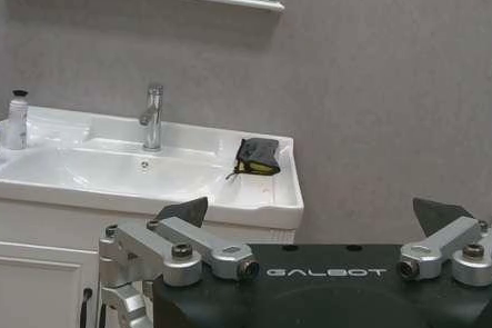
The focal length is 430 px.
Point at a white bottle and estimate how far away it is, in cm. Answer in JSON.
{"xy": [14, 133], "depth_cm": 106.8}
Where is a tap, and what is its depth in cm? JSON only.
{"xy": [151, 119], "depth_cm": 120.4}
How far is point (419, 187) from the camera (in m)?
1.38
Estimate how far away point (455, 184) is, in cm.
138.3
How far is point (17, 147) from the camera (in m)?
1.08
